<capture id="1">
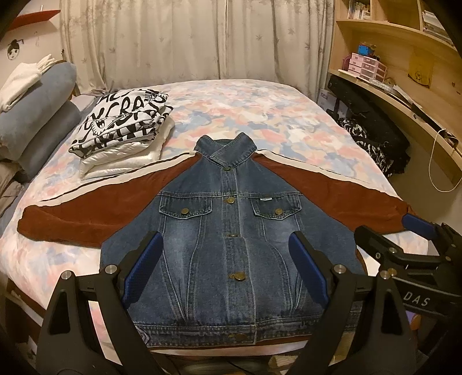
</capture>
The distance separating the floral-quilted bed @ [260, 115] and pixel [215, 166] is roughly 44 centimetres.
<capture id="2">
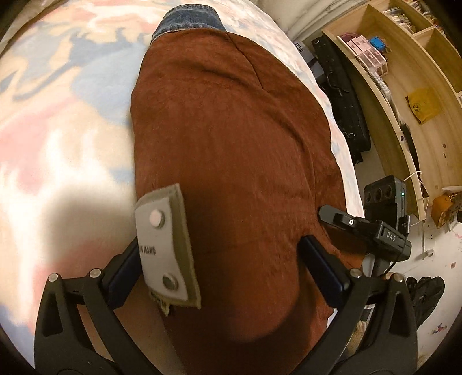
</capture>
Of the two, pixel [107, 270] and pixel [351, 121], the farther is pixel [351, 121].
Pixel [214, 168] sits 10 centimetres from the camera.
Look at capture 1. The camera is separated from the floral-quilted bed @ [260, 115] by 77 centimetres.
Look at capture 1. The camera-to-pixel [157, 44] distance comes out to 104 centimetres.
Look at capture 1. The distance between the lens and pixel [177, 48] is 110 centimetres.
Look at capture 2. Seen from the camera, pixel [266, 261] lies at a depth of 9 centimetres.
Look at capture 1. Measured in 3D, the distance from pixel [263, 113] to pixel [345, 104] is 91 centimetres.
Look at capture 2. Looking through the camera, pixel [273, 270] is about 9 centimetres away.
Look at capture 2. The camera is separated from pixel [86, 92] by 10 centimetres.
